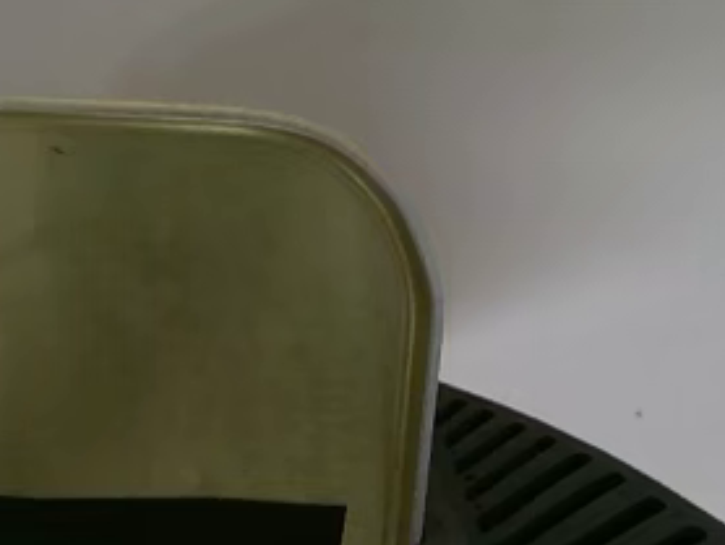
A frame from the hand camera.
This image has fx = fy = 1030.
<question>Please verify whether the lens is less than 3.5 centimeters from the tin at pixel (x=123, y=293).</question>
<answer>No.</answer>
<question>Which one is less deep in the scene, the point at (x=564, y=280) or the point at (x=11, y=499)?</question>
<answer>The point at (x=11, y=499).</answer>
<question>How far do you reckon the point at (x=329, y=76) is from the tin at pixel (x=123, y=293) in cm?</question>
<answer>7.5 centimeters.</answer>
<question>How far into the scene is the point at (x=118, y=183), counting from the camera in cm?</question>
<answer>8.4 centimeters.</answer>
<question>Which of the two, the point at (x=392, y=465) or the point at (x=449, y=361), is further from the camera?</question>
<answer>The point at (x=449, y=361).</answer>
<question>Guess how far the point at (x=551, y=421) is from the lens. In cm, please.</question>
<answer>16.6 centimeters.</answer>
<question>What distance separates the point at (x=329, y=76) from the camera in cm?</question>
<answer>15.2 centimeters.</answer>
